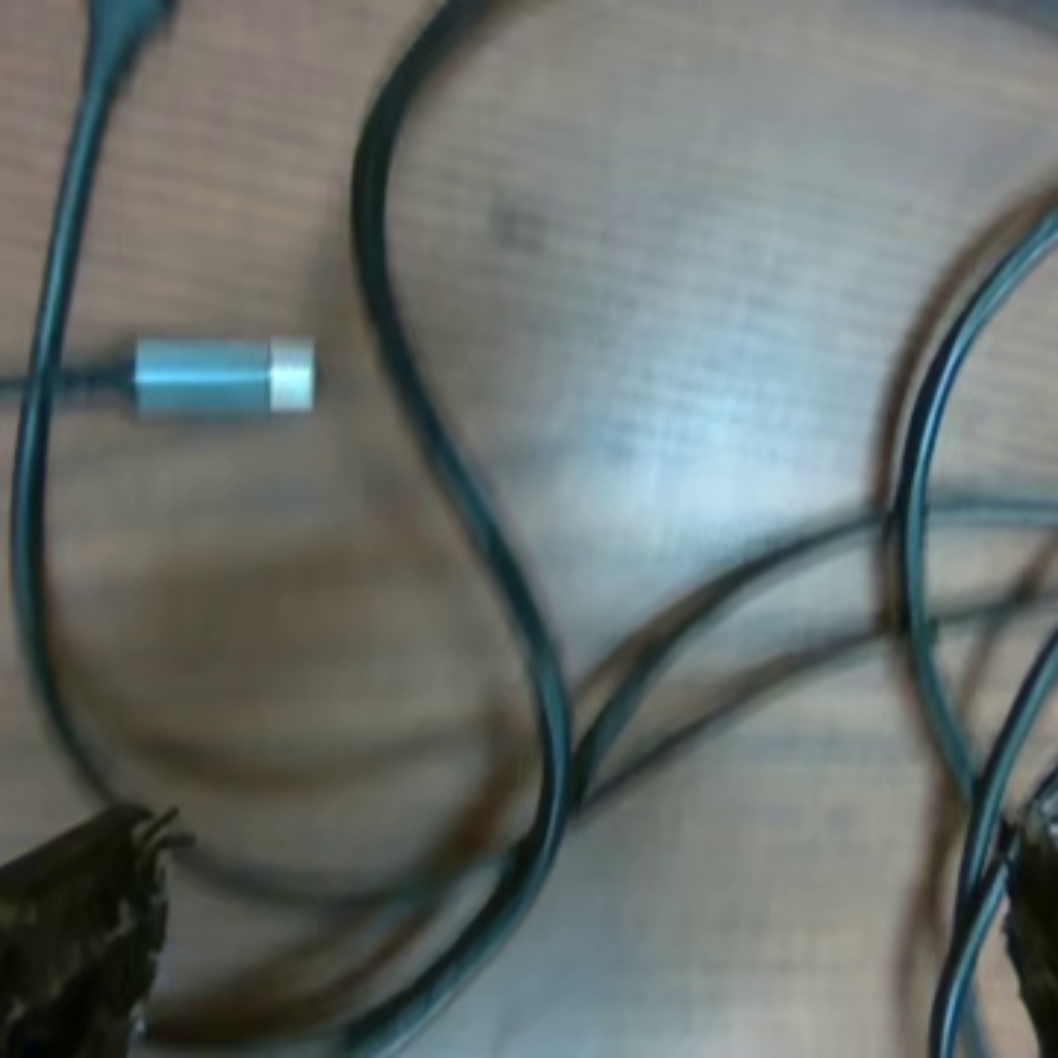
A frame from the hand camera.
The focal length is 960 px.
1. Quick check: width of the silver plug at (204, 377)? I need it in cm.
Looks like 1.3 cm.
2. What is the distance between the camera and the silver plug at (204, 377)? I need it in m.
0.164 m from the camera.
